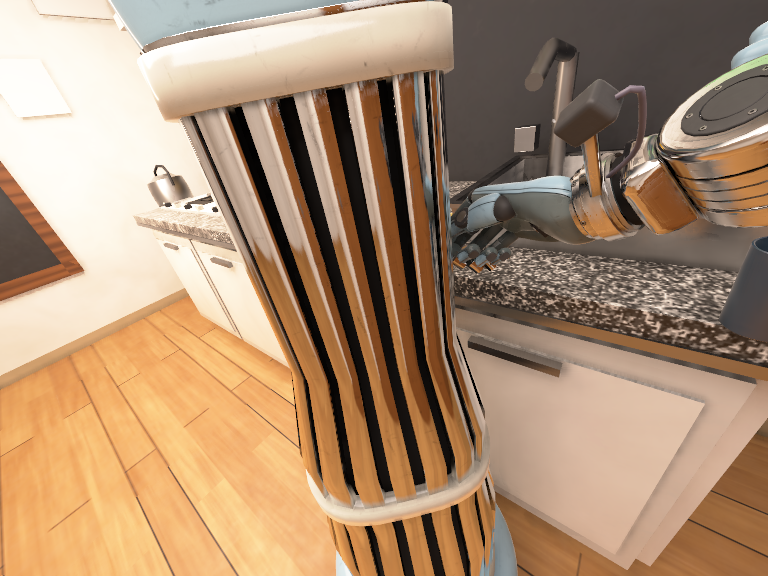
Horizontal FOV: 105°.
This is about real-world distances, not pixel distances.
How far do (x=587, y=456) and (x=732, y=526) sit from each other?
0.716m

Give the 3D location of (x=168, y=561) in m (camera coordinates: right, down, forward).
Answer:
(-0.746, 0.946, 1.016)

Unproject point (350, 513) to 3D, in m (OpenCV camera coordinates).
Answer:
(-0.044, 0.295, 0.384)

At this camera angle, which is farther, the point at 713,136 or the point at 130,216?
the point at 130,216

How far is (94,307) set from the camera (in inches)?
91.89

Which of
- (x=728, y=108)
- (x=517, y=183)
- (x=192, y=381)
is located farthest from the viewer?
(x=192, y=381)

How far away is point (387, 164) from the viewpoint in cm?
21.5

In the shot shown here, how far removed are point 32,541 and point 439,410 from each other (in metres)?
1.847

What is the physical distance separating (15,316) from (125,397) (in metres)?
1.123

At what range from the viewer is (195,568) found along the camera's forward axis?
0.987 metres

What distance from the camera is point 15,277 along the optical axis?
1.982 metres

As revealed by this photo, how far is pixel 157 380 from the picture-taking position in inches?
72.79

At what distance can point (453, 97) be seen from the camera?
1.101m

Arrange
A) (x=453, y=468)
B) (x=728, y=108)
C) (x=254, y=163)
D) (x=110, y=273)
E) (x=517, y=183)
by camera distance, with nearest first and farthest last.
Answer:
(x=728, y=108)
(x=254, y=163)
(x=517, y=183)
(x=453, y=468)
(x=110, y=273)

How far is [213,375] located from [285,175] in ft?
6.460

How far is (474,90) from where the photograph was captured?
104.9 cm

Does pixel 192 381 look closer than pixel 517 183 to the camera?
No

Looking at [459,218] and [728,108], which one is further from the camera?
[459,218]

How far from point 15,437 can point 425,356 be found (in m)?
2.580

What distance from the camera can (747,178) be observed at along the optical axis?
5.90 inches

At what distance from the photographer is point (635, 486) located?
59.5cm

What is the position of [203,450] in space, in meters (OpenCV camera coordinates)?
(-0.840, 0.757, 1.367)

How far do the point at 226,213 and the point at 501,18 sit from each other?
1142mm
